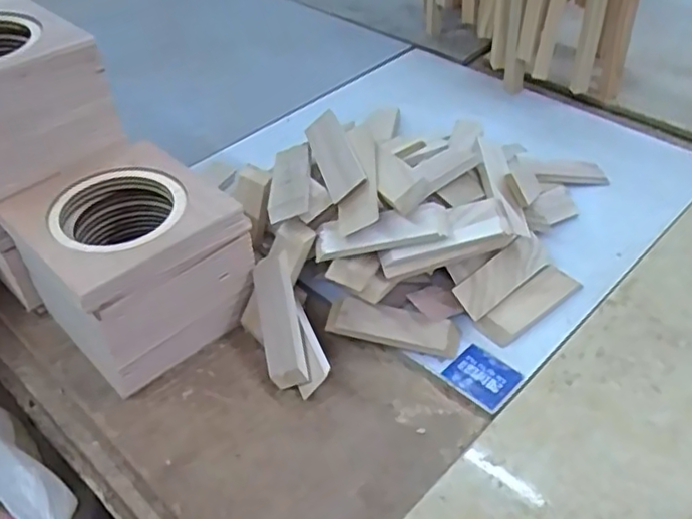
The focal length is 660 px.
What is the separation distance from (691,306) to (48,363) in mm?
502

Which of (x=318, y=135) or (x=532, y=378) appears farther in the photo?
(x=318, y=135)

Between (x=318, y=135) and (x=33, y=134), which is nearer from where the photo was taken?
(x=33, y=134)

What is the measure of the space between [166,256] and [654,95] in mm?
590

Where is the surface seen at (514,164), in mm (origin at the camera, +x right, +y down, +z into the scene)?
(156, -87, 610)

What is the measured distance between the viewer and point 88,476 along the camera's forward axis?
18.50 inches

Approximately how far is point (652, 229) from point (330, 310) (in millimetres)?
303

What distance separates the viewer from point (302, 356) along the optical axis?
0.47 meters

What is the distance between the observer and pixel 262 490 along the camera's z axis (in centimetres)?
42.1

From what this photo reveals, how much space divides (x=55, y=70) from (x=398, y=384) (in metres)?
0.32

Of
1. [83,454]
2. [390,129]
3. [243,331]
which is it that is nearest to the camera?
[83,454]

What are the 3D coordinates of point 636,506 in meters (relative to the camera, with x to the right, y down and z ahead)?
(0.175, 0.149, 0.399)

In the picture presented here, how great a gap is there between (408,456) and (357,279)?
12.6 centimetres

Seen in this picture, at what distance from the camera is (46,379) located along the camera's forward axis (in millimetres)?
508

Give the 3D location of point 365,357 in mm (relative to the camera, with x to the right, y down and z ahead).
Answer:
(15, 74, 500)

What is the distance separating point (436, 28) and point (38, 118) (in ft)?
1.82

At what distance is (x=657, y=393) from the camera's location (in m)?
0.46

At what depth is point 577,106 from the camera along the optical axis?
760 millimetres

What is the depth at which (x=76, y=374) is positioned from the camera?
505 mm

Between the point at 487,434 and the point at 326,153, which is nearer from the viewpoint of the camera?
the point at 487,434

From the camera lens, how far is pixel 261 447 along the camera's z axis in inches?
17.66

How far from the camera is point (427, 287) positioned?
1.696 ft

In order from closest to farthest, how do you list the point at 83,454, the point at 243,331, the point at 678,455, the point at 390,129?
the point at 678,455 < the point at 83,454 < the point at 243,331 < the point at 390,129
